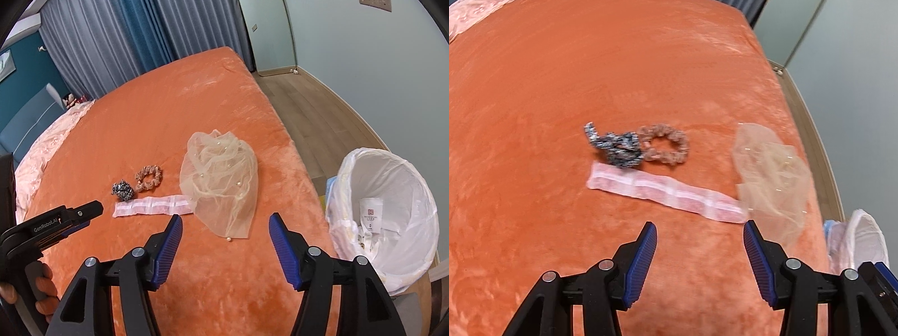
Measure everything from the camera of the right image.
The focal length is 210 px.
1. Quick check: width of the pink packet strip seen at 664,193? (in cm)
Best guess: 3.9 centimetres.
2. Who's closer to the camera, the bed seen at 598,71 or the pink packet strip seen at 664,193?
The pink packet strip is closer to the camera.
